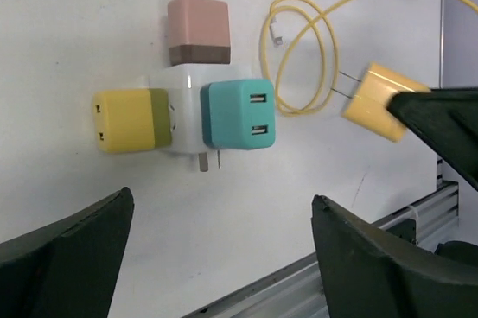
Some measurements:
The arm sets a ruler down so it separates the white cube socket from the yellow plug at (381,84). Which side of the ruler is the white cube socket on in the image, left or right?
Left
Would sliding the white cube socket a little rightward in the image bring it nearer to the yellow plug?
Yes
